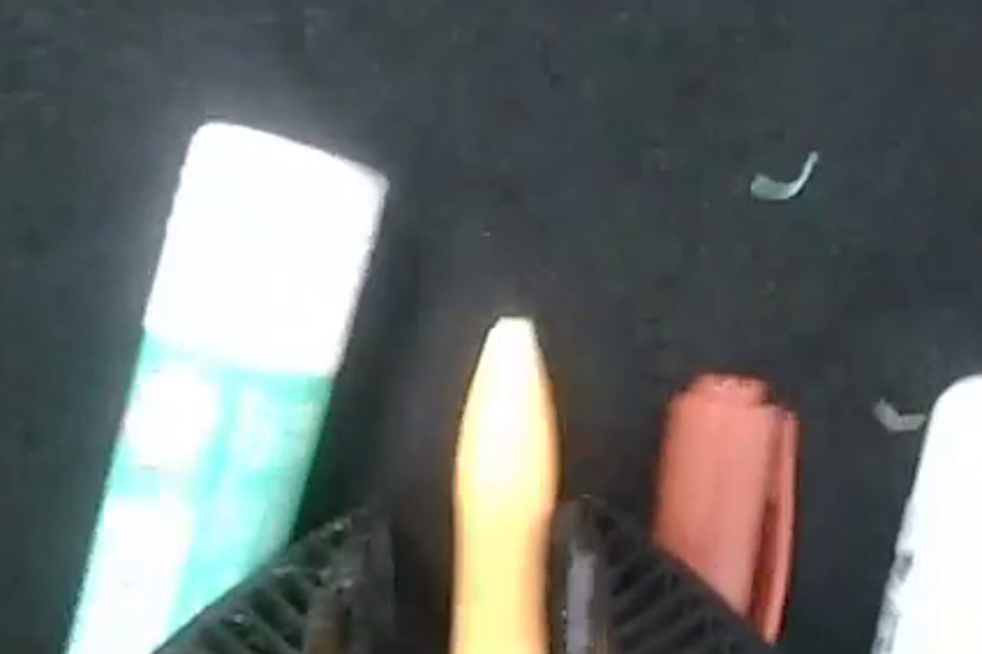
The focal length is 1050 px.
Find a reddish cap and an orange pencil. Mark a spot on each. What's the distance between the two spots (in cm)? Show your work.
Reddish cap: at (726, 479), depth ≈ 11.8 cm
Orange pencil: at (504, 421), depth ≈ 11.5 cm
Offset across the image ≈ 2.6 cm
Depth offset = 11.8 - 11.5 = 0.3 cm
Distance = √(offset across the image² + depth offset²) = √(2.6² + 0.3²) = 2.6 cm
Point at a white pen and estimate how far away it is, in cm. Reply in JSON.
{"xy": [950, 534], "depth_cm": 11.9}
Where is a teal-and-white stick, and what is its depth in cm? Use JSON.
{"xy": [227, 384], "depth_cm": 10.9}
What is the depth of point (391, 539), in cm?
12.3
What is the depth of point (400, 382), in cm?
12.2
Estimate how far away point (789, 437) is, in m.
0.12
